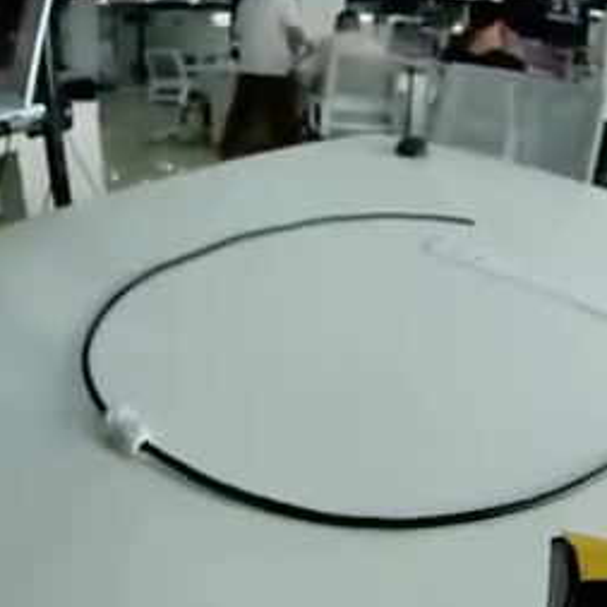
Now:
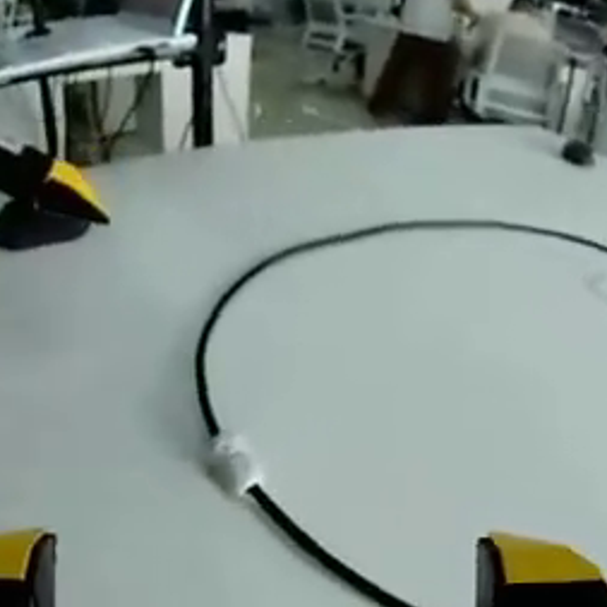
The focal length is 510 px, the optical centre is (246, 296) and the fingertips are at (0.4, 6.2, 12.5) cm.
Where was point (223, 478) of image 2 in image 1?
[118, 444]
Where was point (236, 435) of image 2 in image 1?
[121, 406]
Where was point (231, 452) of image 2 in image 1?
[119, 420]
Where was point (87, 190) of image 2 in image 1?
out of view
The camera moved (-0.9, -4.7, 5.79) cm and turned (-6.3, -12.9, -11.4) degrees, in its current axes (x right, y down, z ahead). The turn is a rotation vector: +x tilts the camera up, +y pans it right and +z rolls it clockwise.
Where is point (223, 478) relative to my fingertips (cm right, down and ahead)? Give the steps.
Same point in image 1: (118, 444)
Lens distortion: small
Without the rotation = (118, 444) rotated by (6.3, 12.9, 11.4) degrees = (217, 366)
Shift in y = 366 - 478 = -112 px
Pixels from centre = 366 - 296 = 70 px
Depth = (focal length * move down - pixels from centre * move ahead) / shift = (510 * (-4.7) - 70 * 5.79) / (-112) = (-2397 - 405.3) / (-112) = -2802.3 / (-112) = 25.0 cm
Right of the camera ~ -1.2 cm
Down from the camera ~ 9.3 cm
Offset = (right, down, depth) - fingertips = (-1.2, 9.3, 25.0) - (0.4, 6.2, 12.5) = (-1.6, 3.1, 12.5) cm
Would closing now pinch that exact spot? no
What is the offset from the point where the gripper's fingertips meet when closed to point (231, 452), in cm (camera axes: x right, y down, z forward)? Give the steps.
Same point in image 1: (119, 420)
Lens distortion: small
Without the rotation = (119, 420) rotated by (6.3, 12.9, 11.4) degrees = (222, 344)
Shift in y = 344 - 452 = -108 px
Pixels from centre = 344 - 296 = 48 px
Depth = (focal length * move down - pixels from centre * move ahead) / shift = (510 * (-4.7) - 48 * 5.79) / (-108) = (-2397 - 277.92) / (-108) = -2674.92 / (-108) = 24.8 cm
Right of the camera ~ -0.8 cm
Down from the camera ~ 7.8 cm
Offset = (right, down, depth) - fingertips = (-0.8, 7.8, 24.8) - (0.4, 6.2, 12.5) = (-1.2, 1.6, 12.3) cm
Would closing now pinch that exact spot? no
